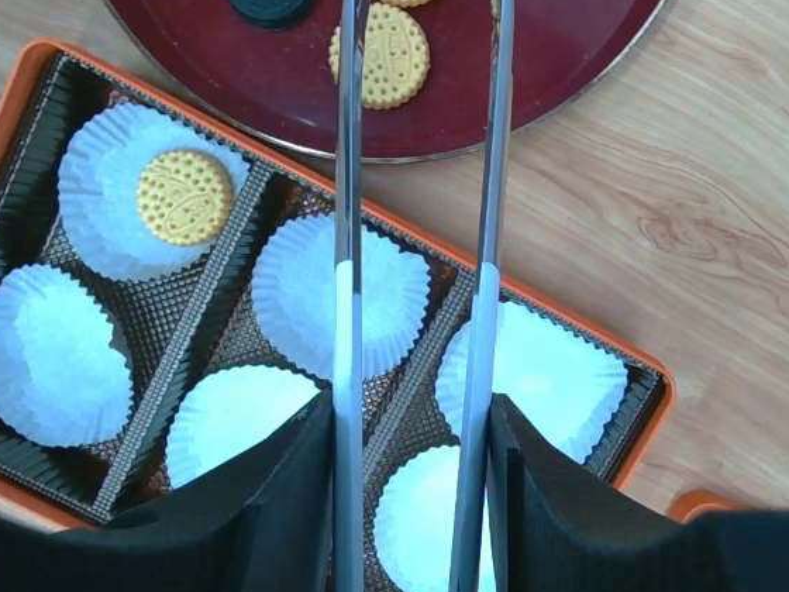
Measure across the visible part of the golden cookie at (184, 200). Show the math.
Actual size ≈ 4.6 cm
Opposite edges: (184, 151), (184, 244)
Size in the image = 244 − 151 = 93 px
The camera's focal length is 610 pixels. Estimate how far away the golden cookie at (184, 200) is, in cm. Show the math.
Depth = focal length × actual size ÷ size in the image = 610 × 4.6 ÷ 93 = 30.2 cm
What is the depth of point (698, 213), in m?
0.32
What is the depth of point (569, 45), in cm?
30.2
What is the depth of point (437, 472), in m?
0.32
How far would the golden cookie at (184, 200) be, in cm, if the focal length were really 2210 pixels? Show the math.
Depth = focal length × actual size ÷ size in the image = 2210 × 4.6 ÷ 93 = 109.3 cm
